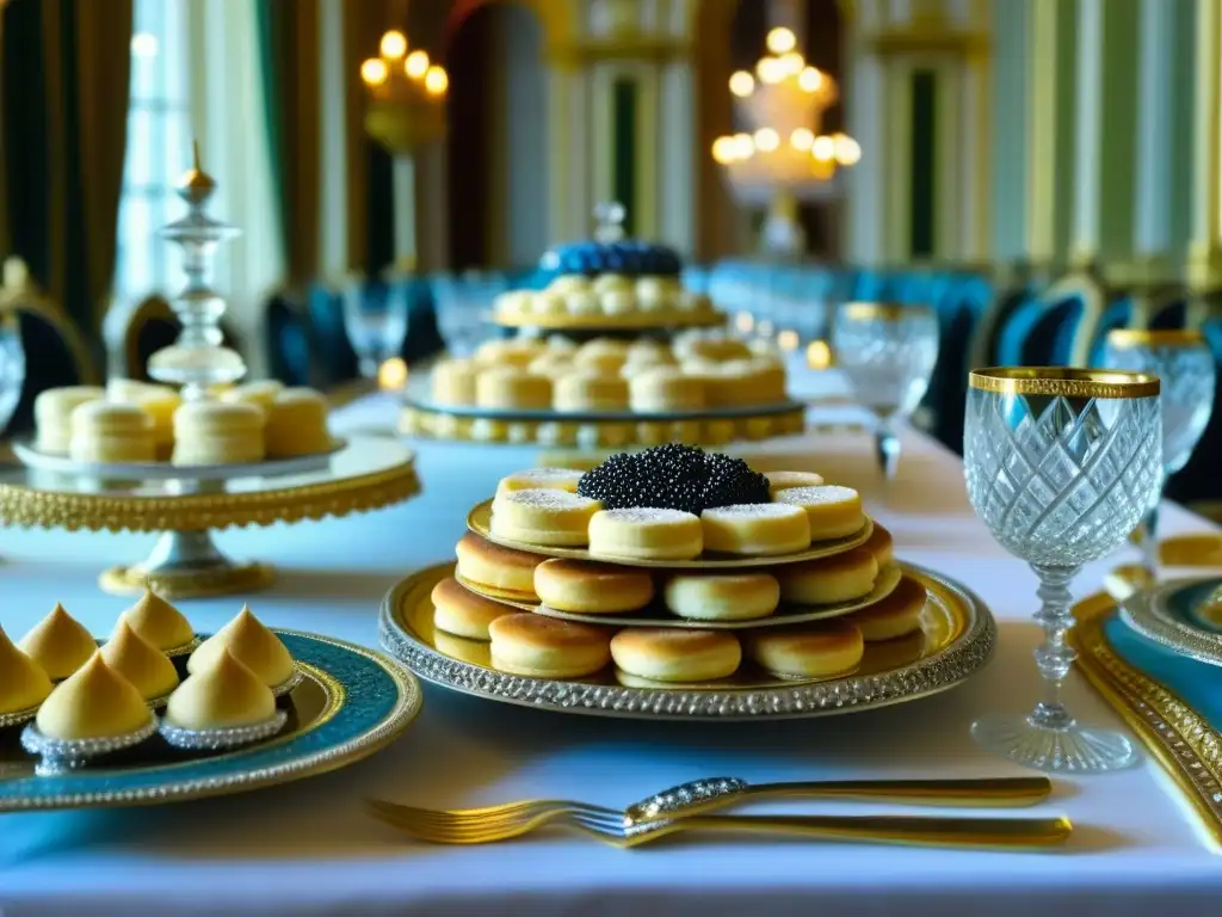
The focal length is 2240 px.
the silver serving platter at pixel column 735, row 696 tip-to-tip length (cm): 29.1
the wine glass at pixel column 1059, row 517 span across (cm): 7.8
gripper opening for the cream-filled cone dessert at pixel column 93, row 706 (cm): 4.7
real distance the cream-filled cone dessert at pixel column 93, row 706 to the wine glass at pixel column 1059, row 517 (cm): 46.0
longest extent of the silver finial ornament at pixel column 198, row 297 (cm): 18.5
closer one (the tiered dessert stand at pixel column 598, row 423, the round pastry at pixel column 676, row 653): round pastry
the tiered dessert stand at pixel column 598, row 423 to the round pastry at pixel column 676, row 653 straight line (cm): 75.5
